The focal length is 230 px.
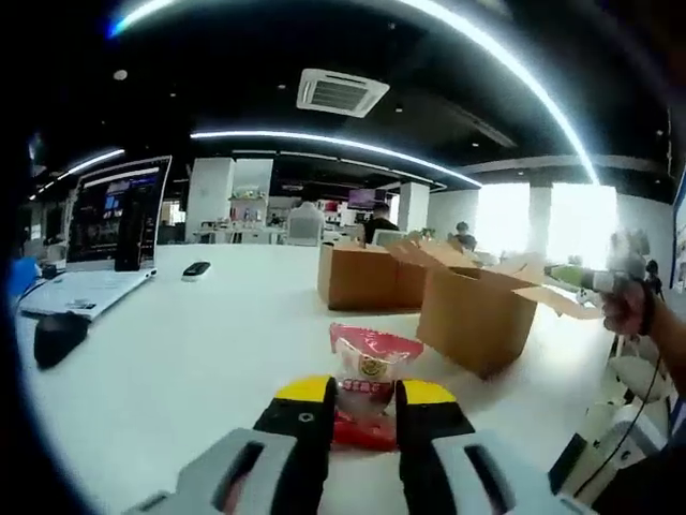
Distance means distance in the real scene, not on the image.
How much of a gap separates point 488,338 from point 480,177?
5478mm

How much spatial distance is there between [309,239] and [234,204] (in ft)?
5.890

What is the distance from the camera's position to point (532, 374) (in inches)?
6.34

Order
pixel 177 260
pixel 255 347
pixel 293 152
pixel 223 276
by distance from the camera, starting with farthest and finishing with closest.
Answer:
pixel 293 152
pixel 177 260
pixel 223 276
pixel 255 347

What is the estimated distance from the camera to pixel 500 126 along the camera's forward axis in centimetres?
227.2

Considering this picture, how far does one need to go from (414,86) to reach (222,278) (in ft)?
9.245

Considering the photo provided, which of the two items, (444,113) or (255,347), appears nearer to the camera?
(255,347)

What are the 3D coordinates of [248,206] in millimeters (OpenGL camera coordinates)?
(-1912, 1203, -3416)

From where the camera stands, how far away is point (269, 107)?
234.0 cm

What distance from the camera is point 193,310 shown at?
0.231 metres

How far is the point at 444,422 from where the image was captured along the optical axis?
0.215 feet

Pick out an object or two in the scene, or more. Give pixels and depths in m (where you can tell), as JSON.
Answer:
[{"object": "dark mouse", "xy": [56, 335]}, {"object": "white worktop", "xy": [193, 354], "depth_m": 0.150}, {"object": "laptop", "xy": [105, 231]}, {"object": "closed brown box", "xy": [357, 277], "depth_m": 0.302}, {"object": "open paper box", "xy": [477, 313], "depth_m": 0.176}]

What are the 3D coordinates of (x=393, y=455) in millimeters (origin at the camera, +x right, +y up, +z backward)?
(18, -96, -94)

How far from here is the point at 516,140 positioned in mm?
2481

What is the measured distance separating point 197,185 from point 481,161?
5.772m

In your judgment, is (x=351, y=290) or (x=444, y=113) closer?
(x=351, y=290)

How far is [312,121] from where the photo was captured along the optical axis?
2.871 meters

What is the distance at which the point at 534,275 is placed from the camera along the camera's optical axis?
8.53 inches
